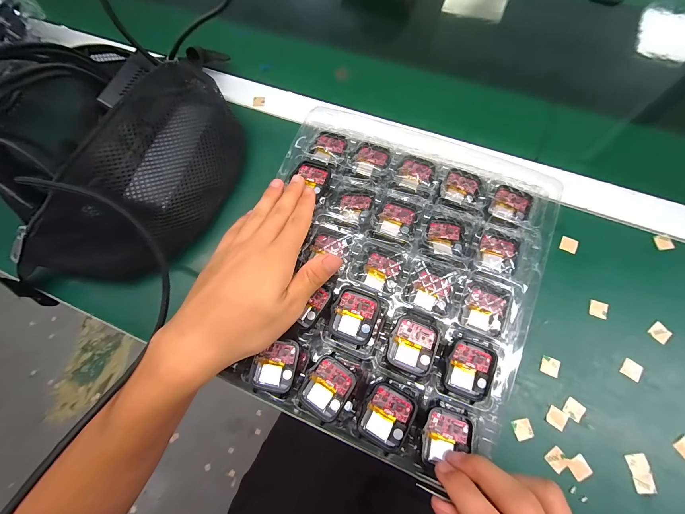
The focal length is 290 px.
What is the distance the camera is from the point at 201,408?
884mm

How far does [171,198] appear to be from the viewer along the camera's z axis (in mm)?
277

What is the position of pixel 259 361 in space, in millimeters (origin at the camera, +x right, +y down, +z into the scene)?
(-69, 87, 241)

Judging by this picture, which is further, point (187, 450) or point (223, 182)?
point (187, 450)

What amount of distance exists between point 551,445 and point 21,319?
169.5 cm

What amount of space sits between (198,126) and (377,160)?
18.8 centimetres

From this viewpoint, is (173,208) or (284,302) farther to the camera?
(173,208)

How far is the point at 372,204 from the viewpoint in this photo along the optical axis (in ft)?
0.935

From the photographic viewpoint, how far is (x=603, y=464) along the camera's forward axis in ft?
0.782

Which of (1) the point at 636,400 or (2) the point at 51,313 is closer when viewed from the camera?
(1) the point at 636,400

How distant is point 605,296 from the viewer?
280 mm

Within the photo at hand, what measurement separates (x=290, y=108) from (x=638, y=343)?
0.449 meters

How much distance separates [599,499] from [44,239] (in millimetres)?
540

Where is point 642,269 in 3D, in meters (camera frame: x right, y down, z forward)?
(0.298, 0.013, 0.285)

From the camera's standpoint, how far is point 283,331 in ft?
0.745

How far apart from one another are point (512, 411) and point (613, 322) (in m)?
0.131

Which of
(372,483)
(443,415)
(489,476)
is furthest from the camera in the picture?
(372,483)

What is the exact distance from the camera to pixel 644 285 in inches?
11.04

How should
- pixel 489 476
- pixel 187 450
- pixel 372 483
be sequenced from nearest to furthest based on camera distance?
1. pixel 489 476
2. pixel 372 483
3. pixel 187 450

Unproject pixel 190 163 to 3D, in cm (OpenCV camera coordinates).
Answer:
(-15.2, -9.4, 28.8)

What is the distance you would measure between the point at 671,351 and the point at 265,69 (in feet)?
1.785

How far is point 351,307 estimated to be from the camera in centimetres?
24.6

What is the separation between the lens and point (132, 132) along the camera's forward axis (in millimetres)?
252
